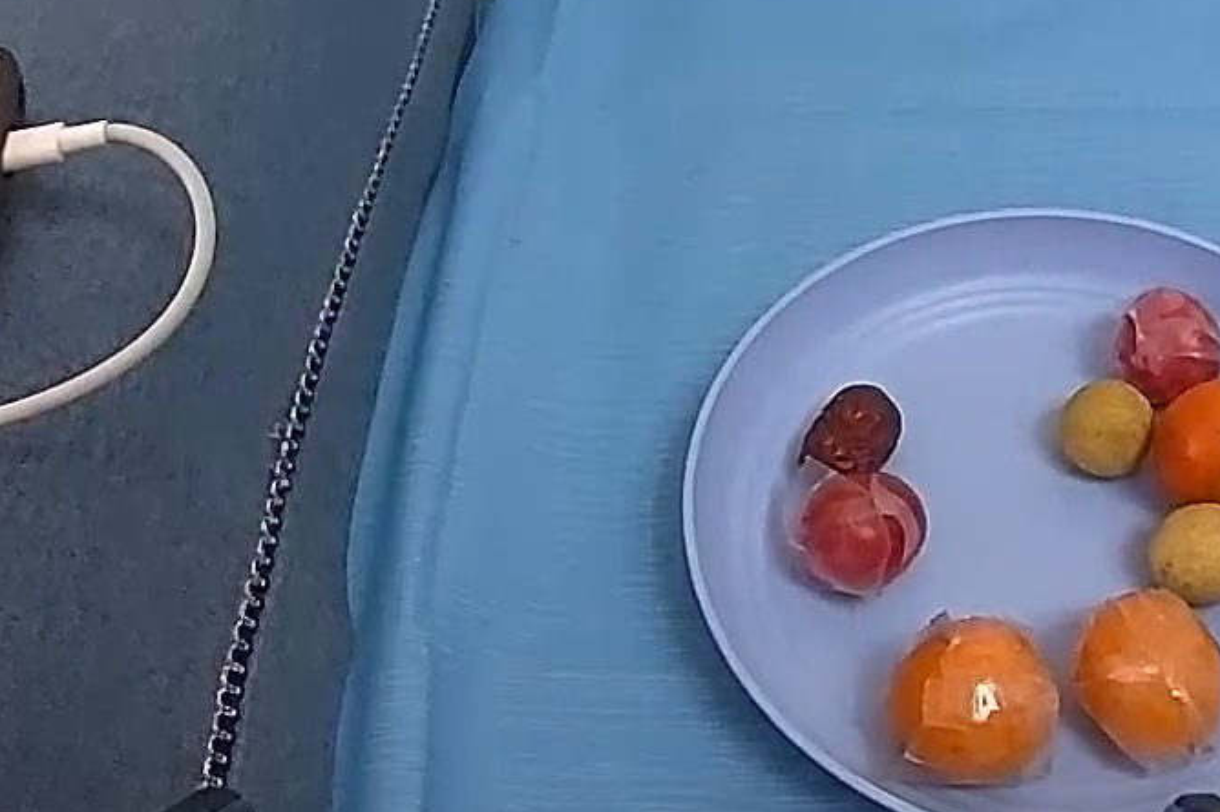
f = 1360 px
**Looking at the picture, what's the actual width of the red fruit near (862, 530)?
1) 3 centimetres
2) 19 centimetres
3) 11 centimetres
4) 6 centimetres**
1

